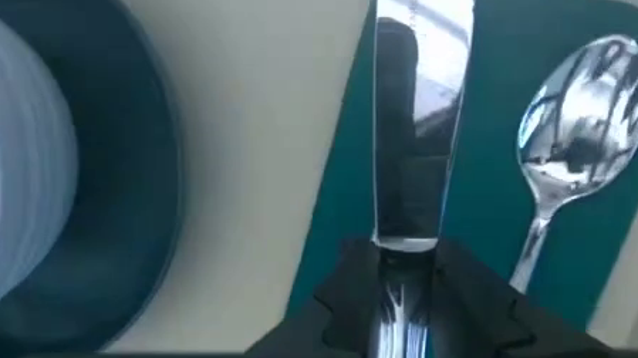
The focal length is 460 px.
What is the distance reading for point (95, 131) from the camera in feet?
0.729

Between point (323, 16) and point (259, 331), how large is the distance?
153 millimetres

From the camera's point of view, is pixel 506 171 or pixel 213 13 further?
pixel 213 13

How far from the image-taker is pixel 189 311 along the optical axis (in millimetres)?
240

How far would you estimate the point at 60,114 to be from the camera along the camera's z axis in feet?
0.650

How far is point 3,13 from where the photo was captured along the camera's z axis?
222 millimetres

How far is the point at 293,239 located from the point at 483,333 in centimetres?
16.1

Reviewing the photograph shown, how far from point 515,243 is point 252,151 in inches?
4.85

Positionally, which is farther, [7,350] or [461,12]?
[7,350]

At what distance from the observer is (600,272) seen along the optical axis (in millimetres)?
176

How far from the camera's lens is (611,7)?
161 millimetres

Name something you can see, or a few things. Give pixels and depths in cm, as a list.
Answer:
- knife (422,63): 9.1 cm
- handle (404,250): 9.8 cm
- spoon (583,118): 16.1 cm

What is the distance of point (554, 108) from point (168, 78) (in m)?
0.172

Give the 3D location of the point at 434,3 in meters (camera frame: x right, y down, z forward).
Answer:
(0.023, -0.035, 0.089)

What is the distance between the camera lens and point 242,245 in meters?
0.226

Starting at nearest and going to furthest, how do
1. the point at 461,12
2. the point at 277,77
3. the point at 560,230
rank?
the point at 461,12, the point at 560,230, the point at 277,77

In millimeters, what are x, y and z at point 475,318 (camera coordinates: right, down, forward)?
(23, 20, 65)

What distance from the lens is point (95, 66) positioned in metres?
0.214
